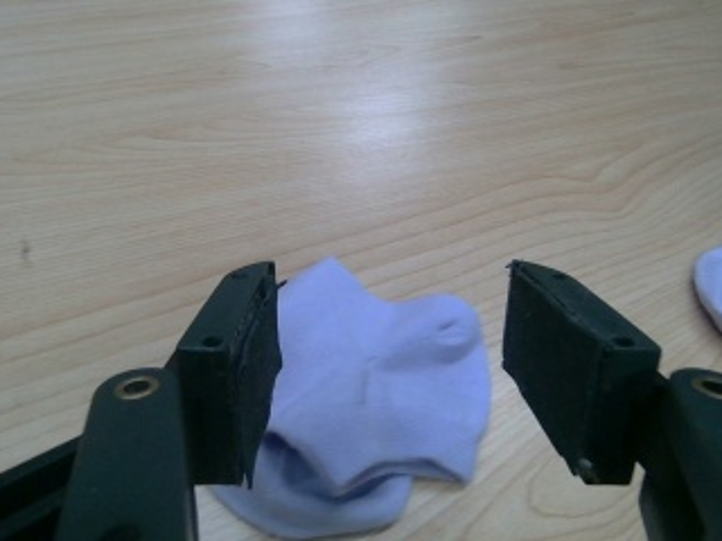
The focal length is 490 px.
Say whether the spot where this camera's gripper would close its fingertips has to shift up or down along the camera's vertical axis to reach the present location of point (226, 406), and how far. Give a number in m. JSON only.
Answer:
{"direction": "down", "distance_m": 0.018}

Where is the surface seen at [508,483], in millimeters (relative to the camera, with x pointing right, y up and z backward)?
(51, -74, -171)

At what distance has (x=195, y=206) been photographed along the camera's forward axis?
22.9 centimetres

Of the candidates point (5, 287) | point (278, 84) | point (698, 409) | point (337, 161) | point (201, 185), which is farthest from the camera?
point (278, 84)

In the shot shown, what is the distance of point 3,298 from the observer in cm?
18.6

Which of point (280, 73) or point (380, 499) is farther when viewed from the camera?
point (280, 73)

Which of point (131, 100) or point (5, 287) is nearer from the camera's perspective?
point (5, 287)

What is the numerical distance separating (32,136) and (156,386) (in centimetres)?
24.2

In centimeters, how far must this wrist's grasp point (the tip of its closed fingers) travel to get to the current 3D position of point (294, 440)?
5.8

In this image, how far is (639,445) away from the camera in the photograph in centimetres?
7.5

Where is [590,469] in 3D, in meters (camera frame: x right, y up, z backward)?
(0.036, -0.031, -0.078)

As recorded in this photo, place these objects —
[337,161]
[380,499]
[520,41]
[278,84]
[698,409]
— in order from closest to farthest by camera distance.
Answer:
[698,409]
[380,499]
[337,161]
[278,84]
[520,41]

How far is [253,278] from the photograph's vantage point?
9.4 centimetres

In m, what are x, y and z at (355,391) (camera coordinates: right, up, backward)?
(-0.002, -0.039, -0.158)

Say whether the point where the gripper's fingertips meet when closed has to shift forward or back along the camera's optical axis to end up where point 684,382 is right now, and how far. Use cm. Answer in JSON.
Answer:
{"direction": "back", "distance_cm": 4.4}

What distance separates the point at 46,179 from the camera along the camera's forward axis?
0.227 meters

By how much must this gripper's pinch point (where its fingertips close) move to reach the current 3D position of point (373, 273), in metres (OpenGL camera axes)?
(0.000, 0.001, -0.107)

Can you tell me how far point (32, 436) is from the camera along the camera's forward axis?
15.7 centimetres

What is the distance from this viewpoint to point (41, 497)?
6.1 cm

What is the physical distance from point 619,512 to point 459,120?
22.1 centimetres

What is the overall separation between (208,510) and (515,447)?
0.354 ft

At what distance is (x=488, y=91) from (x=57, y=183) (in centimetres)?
26.2

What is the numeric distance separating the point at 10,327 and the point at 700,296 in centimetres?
29.5

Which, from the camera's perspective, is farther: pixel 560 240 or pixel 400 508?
pixel 560 240

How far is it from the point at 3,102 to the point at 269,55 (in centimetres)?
15.7

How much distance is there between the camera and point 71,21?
316mm

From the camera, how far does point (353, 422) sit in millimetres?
148
